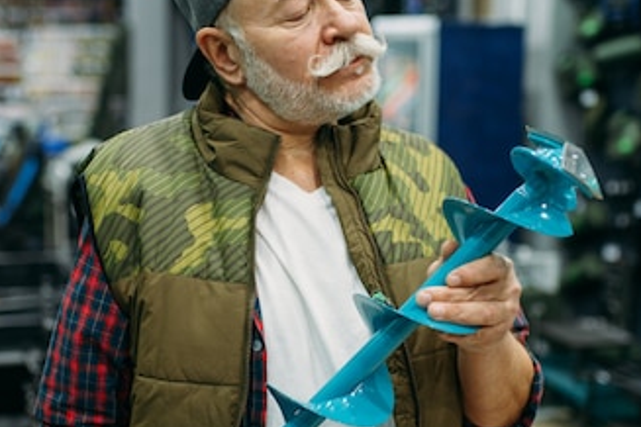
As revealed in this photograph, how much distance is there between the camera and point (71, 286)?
131cm

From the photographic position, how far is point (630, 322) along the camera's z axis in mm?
5626

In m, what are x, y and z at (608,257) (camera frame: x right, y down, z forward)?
(1.58, 0.24, 5.82)

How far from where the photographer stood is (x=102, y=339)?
1.28 meters

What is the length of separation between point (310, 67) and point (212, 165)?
0.18m

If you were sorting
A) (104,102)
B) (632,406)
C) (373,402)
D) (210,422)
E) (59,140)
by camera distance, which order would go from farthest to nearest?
(104,102)
(59,140)
(632,406)
(210,422)
(373,402)

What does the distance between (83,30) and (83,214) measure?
48.8ft

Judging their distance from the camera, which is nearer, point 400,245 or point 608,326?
point 400,245

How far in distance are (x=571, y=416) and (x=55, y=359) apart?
169 inches

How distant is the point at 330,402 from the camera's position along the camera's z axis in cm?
97

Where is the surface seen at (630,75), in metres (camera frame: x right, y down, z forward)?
(1.67, -0.74, 5.74)

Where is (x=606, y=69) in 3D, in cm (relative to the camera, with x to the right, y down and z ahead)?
(156, -79, 581)

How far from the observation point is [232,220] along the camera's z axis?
1268mm

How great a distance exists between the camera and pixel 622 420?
4.68 metres

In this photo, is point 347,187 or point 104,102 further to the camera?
point 104,102

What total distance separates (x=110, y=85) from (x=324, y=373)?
1177cm

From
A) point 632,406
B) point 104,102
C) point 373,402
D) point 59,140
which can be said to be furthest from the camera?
point 104,102

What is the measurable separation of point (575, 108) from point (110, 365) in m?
5.10

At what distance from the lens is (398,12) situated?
7.00 metres

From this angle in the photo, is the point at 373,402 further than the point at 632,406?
No

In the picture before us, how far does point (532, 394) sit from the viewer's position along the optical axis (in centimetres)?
129

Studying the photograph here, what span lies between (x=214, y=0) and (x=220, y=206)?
25cm

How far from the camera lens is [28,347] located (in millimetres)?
4254
